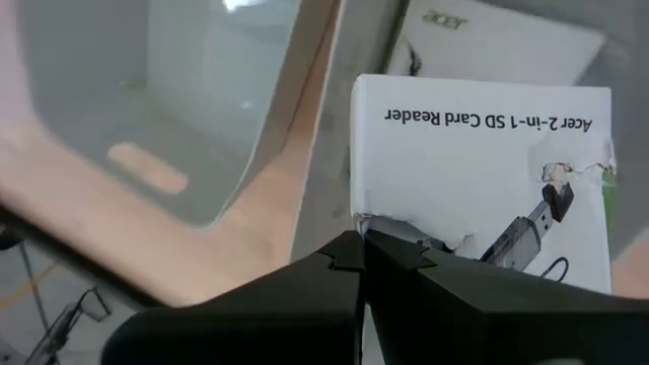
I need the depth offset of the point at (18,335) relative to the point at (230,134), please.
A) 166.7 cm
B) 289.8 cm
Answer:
B
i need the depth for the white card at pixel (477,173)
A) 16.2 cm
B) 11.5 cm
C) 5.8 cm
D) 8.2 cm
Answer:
B
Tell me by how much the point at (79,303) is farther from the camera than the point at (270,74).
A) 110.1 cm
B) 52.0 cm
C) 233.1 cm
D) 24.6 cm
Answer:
C
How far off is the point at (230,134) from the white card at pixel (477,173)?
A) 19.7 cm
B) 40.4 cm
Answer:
A
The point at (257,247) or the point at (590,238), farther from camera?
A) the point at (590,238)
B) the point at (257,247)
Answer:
B
